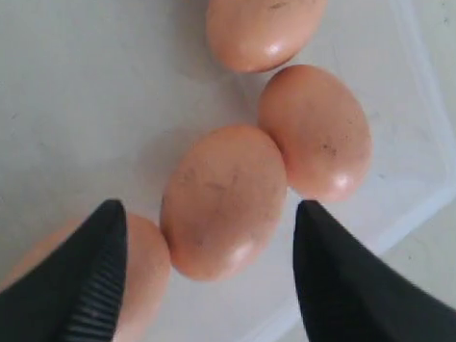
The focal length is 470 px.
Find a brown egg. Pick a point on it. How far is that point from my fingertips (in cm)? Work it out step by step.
Where the fingertips would meet: at (217, 246), depth ≈ 12.0 cm
Brown egg: at (311, 114), depth ≈ 18.0 cm
Ahead = object depth - fingertip depth = 18.0 - 12.0 = 6.0 cm
Right of the fingertips ≈ 3.5 cm
Down from the fingertips ≈ -3.4 cm
Distance = √(ahead² + right² + down²) = √(6.0² + 3.5² + (-3.4)²) = 7.7 cm
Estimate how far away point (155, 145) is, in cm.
19.3
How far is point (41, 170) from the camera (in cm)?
17.3
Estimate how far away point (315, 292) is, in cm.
10.7
